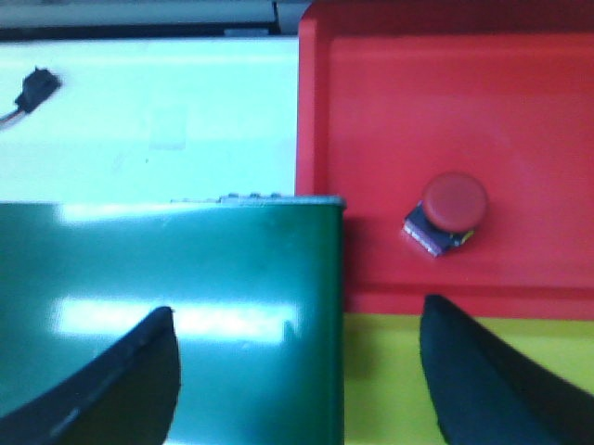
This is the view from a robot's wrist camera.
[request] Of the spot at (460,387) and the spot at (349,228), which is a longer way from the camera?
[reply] spot at (349,228)
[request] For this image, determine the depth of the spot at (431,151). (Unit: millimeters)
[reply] 361
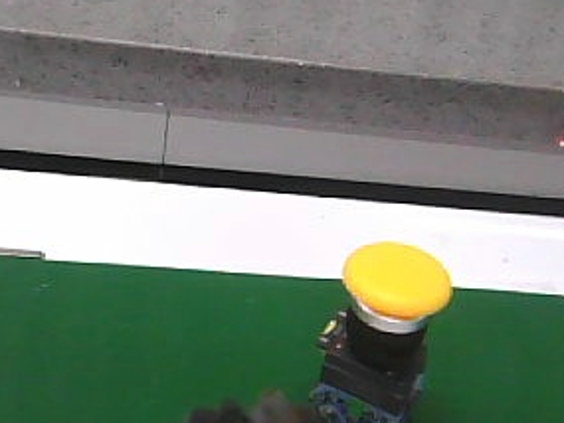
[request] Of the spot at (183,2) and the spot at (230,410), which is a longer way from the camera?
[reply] spot at (183,2)
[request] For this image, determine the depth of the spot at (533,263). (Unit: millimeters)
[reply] 605
